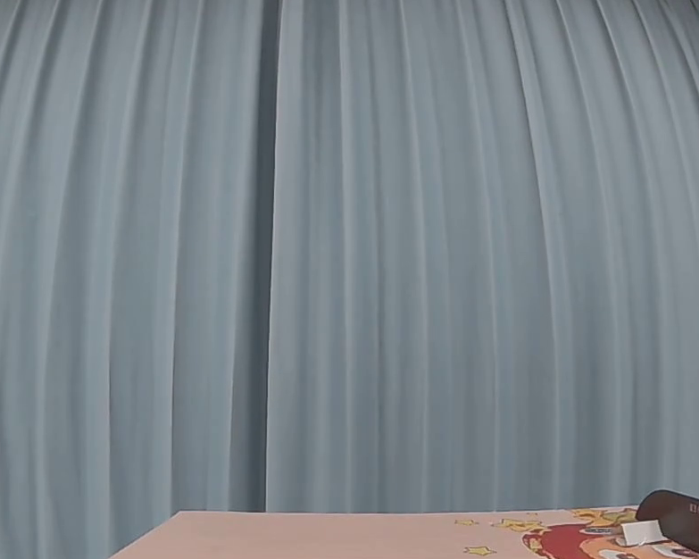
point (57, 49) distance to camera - 1.6 m
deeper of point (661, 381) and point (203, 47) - point (203, 47)
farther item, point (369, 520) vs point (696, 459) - point (696, 459)
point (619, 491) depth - 1.2 m
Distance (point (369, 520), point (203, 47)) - 1.6 m
